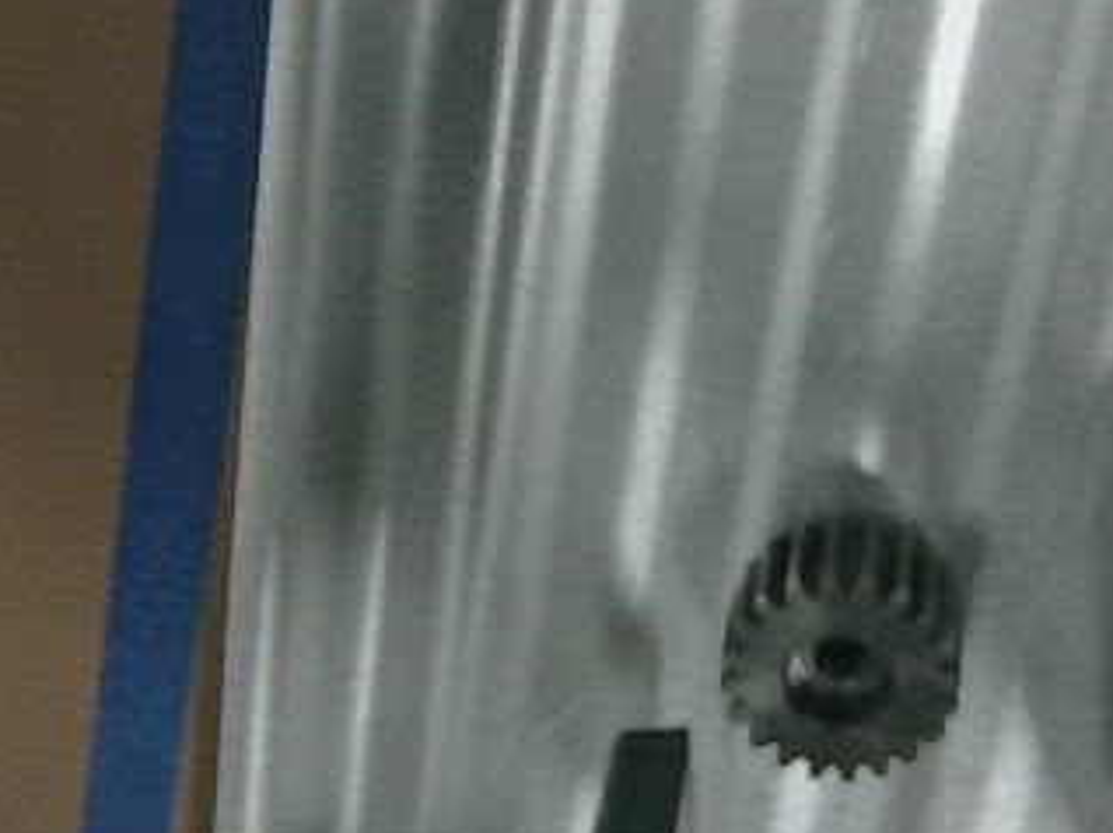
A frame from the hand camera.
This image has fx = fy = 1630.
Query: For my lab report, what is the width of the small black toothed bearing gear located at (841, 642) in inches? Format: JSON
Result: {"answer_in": 0.8}
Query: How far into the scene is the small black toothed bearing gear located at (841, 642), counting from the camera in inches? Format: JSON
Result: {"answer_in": 5.8}
